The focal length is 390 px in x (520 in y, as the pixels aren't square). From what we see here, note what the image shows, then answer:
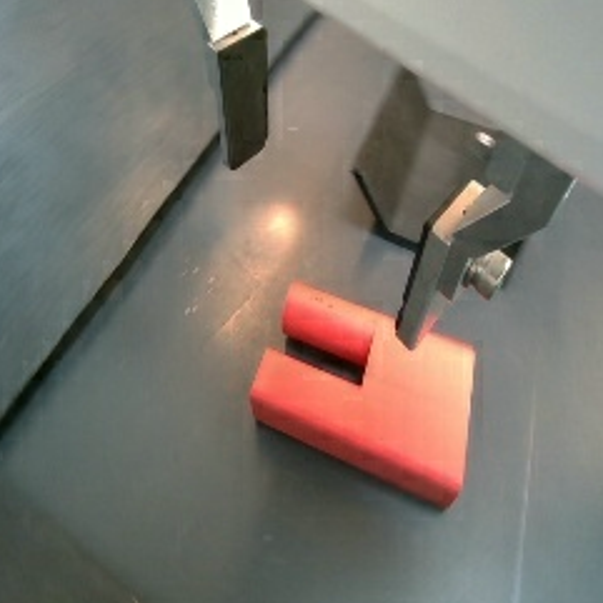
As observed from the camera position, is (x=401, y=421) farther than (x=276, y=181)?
No

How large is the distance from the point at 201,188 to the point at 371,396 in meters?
0.182

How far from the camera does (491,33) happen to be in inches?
2.37

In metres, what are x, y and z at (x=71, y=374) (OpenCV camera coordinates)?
(-0.132, 0.031, 0.221)

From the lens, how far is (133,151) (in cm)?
26.4

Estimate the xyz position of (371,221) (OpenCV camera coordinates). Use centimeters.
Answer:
(4.9, -4.2, 27.7)

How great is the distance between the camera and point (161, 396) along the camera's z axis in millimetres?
214

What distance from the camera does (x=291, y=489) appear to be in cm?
19.1

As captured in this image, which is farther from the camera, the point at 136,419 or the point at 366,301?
the point at 366,301

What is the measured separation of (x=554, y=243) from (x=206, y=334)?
0.235 metres

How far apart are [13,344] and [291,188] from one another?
189 mm

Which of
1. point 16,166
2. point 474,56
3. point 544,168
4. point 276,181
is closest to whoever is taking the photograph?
point 474,56

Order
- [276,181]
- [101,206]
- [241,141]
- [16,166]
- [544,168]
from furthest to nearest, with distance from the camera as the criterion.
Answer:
[276,181] → [101,206] → [16,166] → [241,141] → [544,168]

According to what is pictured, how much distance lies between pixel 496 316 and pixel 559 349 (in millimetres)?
36

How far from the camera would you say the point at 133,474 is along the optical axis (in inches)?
7.65

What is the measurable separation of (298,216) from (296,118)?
9.2 centimetres

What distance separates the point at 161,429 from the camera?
205 mm

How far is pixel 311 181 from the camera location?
0.298 meters

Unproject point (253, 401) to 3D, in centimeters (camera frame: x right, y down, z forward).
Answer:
(-2.3, 3.7, 19.2)

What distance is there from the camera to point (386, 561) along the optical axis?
17.5 cm

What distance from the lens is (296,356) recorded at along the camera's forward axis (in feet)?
0.742

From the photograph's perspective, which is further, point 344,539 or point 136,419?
point 136,419

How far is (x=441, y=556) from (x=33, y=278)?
237 mm
